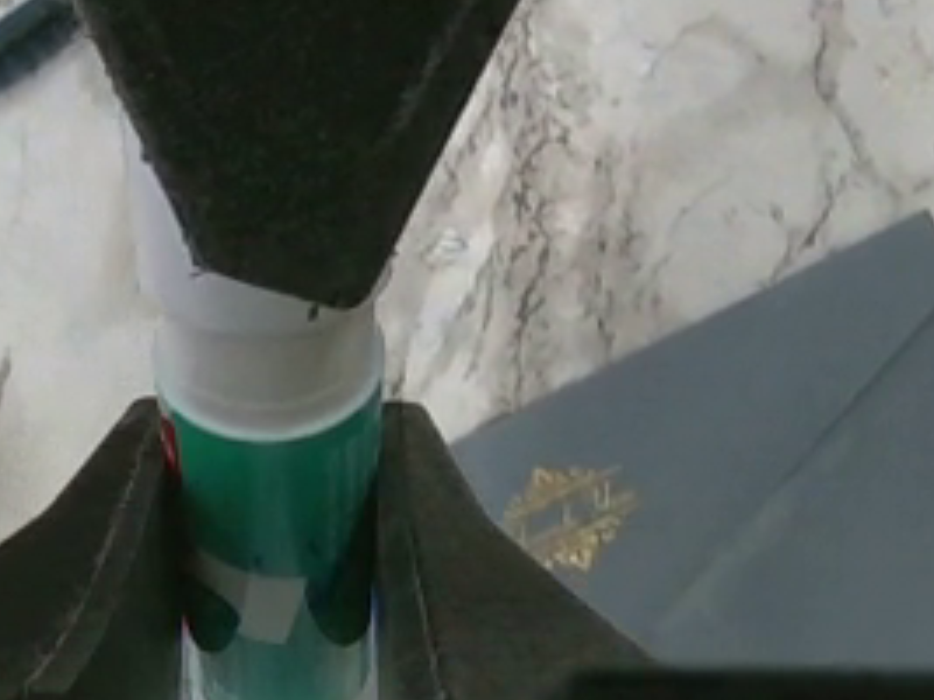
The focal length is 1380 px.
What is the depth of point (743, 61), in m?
0.35
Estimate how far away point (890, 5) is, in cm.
34.4
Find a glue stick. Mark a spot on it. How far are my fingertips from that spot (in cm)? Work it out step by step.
Where the fingertips would meet: pixel (285, 436), depth ≈ 14.9 cm
Glue stick: pixel (271, 383), depth ≈ 11.0 cm
Ahead = object depth − fingertip depth = 11.0 − 14.9 = -3.9 cm
Right of the fingertips ≈ 0.1 cm
Down from the fingertips ≈ -0.9 cm
Straight-line distance = √(ahead² + right² + down²) = √((-3.9)² + 0.1² + (-0.9)²) = 4.0 cm
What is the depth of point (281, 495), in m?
0.12
